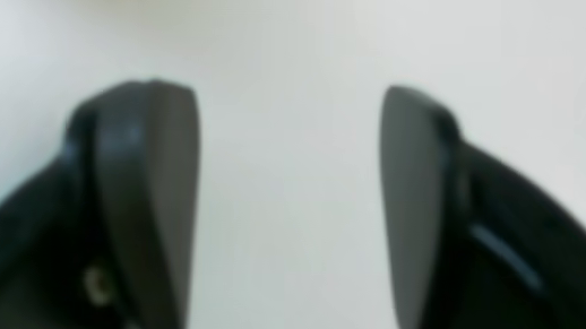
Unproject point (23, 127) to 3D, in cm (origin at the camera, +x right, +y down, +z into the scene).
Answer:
(-8.2, -1.1, 18.8)

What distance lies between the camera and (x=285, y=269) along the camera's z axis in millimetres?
189

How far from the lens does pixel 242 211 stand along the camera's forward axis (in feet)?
0.627

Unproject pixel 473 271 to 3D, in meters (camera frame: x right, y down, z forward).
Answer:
(0.024, 0.014, 0.083)

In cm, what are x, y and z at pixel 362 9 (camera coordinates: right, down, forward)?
(2.4, -5.3, 21.2)

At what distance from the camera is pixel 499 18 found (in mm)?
219

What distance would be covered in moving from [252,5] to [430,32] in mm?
61

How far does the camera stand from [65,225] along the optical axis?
3.30 inches

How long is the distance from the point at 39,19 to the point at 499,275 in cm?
17.0

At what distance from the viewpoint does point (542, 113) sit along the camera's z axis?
0.213 m

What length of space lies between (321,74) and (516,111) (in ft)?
0.222

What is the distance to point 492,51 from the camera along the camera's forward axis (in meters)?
0.215

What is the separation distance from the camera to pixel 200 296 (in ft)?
0.603

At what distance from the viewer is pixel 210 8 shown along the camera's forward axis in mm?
205

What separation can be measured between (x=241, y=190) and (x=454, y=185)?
0.115m

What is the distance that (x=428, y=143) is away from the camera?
0.092 m

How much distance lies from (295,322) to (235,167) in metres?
0.051

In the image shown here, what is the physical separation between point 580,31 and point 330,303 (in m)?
0.132
